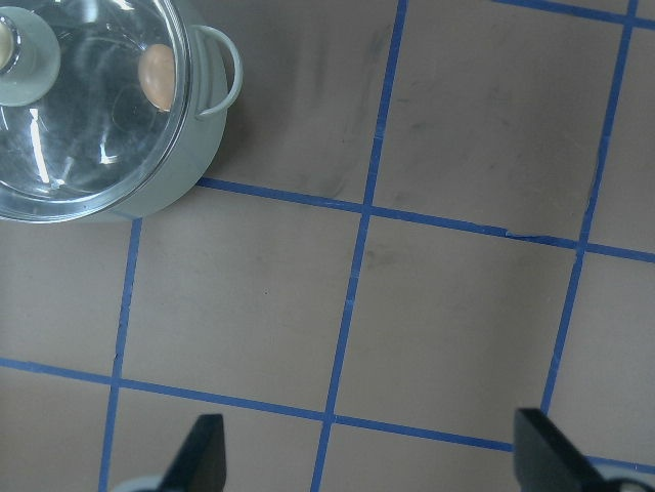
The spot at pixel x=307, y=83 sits 0.50 meters from the camera.
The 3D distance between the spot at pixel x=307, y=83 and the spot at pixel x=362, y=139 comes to 0.08 meters.
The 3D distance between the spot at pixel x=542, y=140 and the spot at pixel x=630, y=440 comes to 0.35 meters.
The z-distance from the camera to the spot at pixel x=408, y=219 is 0.51 meters.
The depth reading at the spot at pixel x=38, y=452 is 0.55 meters.
